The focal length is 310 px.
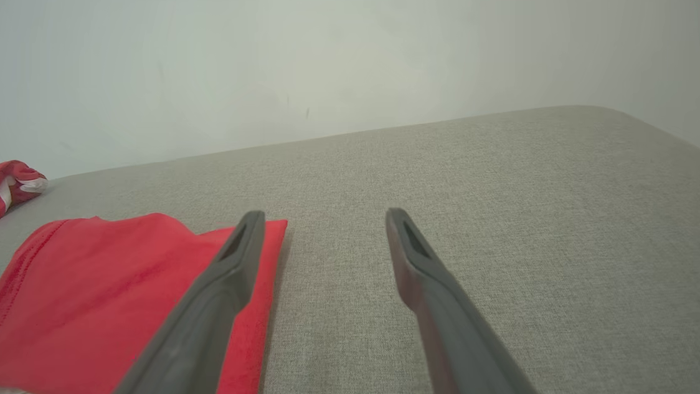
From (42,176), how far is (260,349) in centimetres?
53.1

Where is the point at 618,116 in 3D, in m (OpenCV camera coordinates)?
(0.342, -0.102, 0.395)

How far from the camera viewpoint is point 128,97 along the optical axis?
60.3cm

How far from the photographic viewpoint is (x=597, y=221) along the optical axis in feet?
0.747

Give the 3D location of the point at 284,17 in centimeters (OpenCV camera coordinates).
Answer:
(-11.3, -30.7, 52.7)

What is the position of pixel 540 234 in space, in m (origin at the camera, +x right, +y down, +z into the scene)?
(0.138, 0.027, 0.224)

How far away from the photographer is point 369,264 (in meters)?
0.221

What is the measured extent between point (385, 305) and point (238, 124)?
0.544 m

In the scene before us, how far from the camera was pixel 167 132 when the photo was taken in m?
0.637

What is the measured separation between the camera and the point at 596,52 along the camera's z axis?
0.531 metres

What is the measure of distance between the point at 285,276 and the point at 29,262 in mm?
204

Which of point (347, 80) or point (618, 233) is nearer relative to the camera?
point (618, 233)

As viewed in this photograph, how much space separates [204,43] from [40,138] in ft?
1.589

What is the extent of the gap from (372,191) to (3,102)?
2.881 feet

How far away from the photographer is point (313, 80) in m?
0.575

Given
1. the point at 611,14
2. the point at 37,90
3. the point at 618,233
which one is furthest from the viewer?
the point at 37,90

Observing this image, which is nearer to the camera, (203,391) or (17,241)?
(203,391)

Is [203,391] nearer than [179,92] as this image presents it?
Yes

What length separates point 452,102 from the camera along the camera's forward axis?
0.585 m

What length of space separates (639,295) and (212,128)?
67.4cm

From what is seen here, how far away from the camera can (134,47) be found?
557 mm

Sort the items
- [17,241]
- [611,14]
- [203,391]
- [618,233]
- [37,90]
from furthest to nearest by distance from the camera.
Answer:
1. [37,90]
2. [611,14]
3. [17,241]
4. [618,233]
5. [203,391]

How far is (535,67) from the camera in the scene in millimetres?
549
